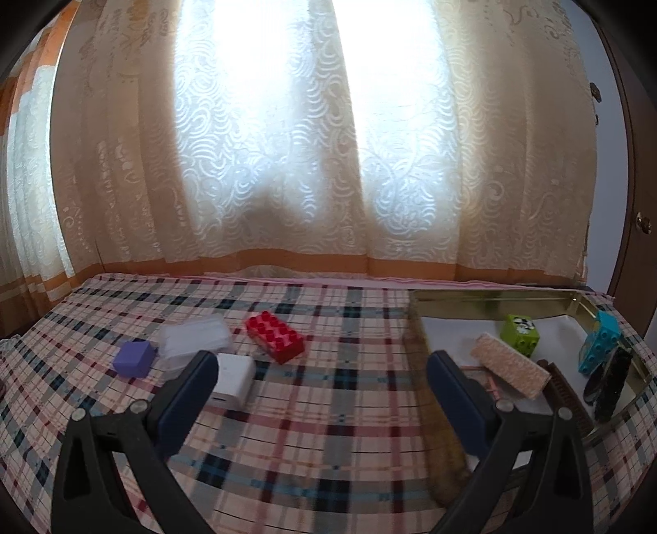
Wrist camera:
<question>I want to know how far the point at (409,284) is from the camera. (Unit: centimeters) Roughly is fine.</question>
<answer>approx. 35 centimeters</answer>
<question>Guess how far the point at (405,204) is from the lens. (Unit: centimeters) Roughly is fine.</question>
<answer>approx. 31 centimeters</answer>
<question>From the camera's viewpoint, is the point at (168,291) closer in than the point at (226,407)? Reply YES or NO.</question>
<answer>NO</answer>
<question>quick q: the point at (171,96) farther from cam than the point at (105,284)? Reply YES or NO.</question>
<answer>NO</answer>
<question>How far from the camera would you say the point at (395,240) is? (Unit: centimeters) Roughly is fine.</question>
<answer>approx. 35 centimeters</answer>
